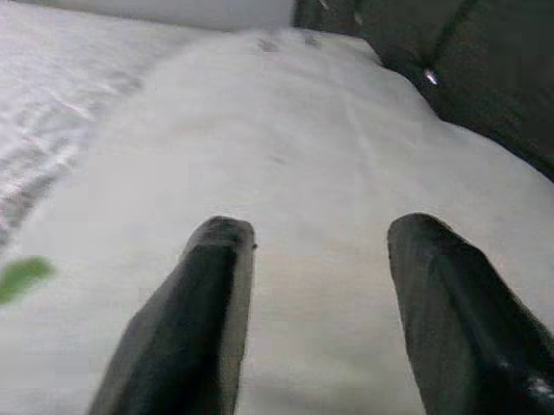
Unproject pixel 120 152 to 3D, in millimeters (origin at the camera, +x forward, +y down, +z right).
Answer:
(244, -32, -90)

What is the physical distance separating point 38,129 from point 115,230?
0.45 meters

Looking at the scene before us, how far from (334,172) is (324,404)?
0.10m

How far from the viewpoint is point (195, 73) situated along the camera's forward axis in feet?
1.03

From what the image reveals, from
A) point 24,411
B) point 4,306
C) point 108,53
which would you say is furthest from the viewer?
point 108,53

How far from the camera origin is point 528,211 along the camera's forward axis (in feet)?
0.60

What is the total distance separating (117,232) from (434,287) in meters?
0.15

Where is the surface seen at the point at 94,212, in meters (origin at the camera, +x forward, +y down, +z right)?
(0.204, 0.002, -0.087)

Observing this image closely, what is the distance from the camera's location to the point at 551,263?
16.0cm

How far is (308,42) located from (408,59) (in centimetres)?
11.6

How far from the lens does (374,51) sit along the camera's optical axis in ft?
1.66

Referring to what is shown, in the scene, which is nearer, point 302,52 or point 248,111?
point 248,111

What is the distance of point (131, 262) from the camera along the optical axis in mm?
173

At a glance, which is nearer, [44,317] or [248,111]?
[44,317]

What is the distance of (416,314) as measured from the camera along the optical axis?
8.4 cm

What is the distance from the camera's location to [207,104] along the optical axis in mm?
263

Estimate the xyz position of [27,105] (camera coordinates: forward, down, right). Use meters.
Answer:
(0.610, -0.146, -0.356)

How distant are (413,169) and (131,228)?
0.13 m

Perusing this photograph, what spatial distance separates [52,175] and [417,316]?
481 mm

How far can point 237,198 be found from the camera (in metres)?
0.19

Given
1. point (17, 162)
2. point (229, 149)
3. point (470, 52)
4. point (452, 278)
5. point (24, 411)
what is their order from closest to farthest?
point (452, 278) → point (24, 411) → point (229, 149) → point (470, 52) → point (17, 162)

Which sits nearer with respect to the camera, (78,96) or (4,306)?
(4,306)

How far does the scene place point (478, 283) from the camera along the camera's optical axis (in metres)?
0.07
